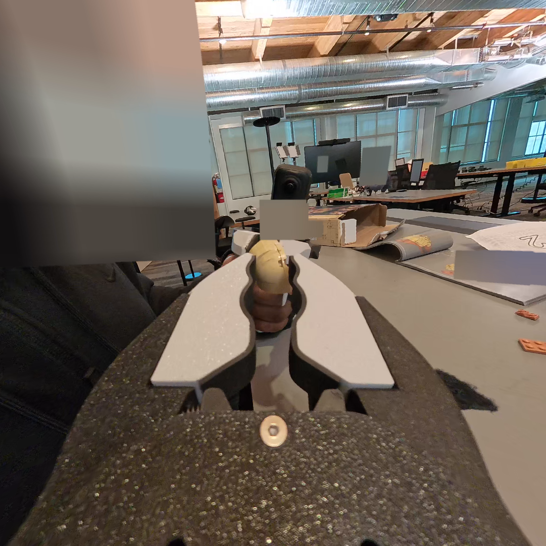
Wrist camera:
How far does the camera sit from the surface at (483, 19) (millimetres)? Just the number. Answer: 3819
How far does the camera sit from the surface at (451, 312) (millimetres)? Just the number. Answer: 281
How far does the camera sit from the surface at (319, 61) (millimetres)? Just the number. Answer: 4173
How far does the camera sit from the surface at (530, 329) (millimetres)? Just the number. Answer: 236
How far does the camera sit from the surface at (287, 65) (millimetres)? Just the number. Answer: 4114
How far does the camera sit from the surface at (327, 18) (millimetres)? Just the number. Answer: 3640
